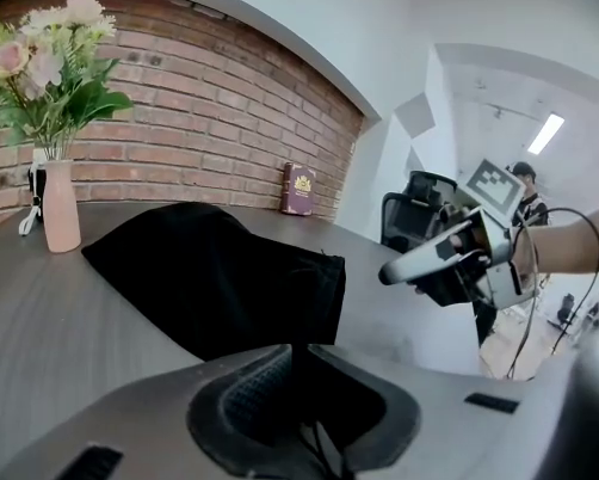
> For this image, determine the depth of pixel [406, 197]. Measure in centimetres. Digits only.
89.5
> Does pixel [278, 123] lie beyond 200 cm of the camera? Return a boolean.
false
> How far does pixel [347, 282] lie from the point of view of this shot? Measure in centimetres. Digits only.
30.5
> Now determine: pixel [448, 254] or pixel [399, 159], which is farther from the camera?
pixel [399, 159]
